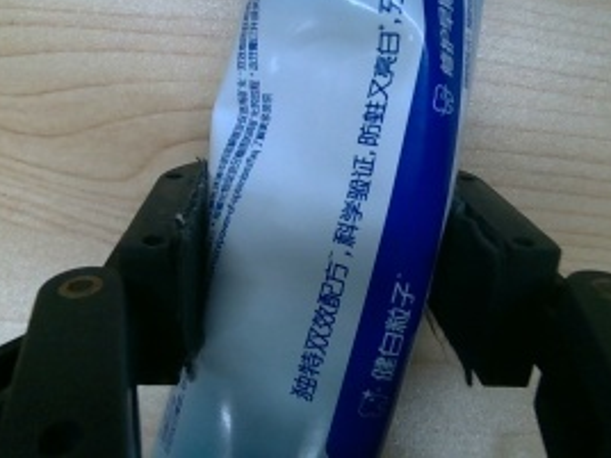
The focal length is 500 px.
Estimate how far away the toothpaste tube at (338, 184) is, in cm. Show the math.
True size: about 3.7 cm
Edges: (209, 162), (447, 204)
Size in the image = sqrt((447 - 209)^2 + (204 - 162)^2) = 242 px
Distance = focal length * true size / size in the image = 500 * 3.7 / 242 = 7.6 cm
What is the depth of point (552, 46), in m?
0.108
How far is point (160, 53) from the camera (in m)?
0.112
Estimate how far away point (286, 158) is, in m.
0.074
